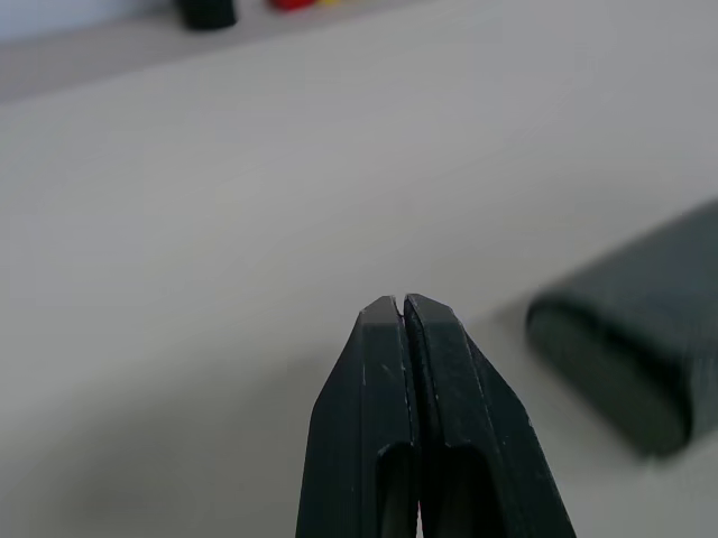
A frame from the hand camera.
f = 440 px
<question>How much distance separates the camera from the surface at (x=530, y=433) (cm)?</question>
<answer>Approximately 6.1cm.</answer>
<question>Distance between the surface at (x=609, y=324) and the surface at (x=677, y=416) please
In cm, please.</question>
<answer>About 2.9cm apart.</answer>
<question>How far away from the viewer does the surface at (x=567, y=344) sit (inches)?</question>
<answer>The depth is 5.4in.</answer>
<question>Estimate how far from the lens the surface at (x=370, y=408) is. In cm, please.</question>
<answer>Its depth is about 6.1cm.</answer>
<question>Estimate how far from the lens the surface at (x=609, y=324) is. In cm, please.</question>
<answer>Around 12.9cm.</answer>
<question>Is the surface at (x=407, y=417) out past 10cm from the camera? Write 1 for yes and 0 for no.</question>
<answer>0</answer>
